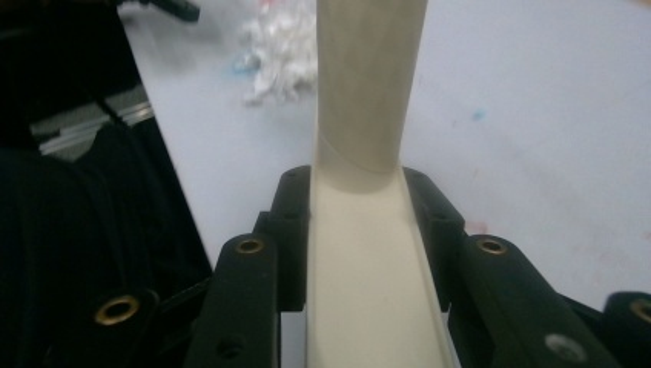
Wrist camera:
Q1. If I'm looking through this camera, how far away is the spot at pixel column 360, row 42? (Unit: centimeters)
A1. 7.2 cm

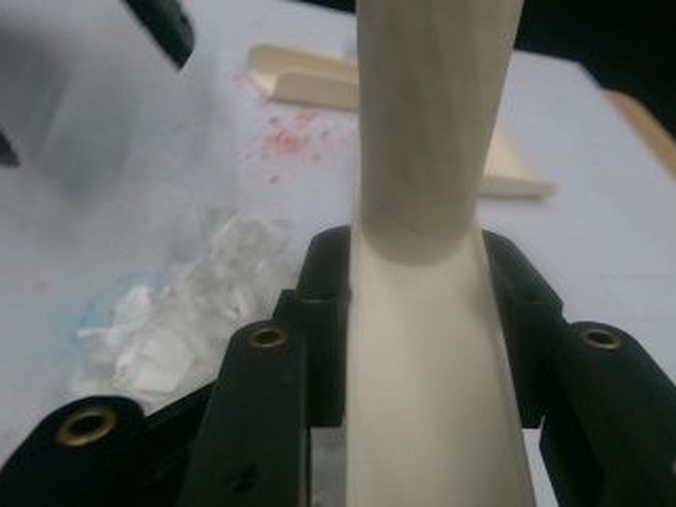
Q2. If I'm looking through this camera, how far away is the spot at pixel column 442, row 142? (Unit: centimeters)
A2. 8.0 cm

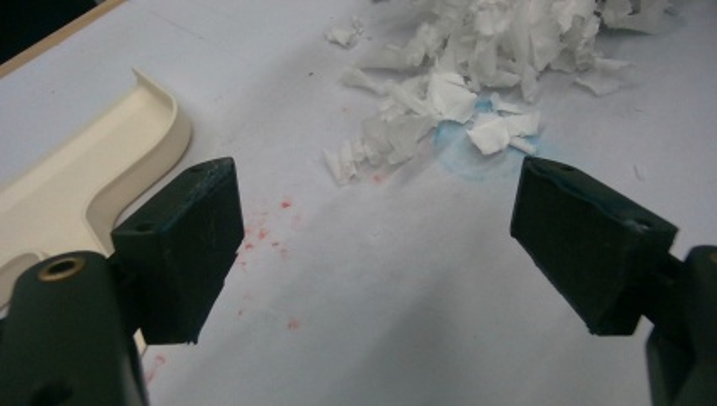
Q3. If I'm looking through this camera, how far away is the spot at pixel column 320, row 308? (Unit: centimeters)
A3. 14.6 cm

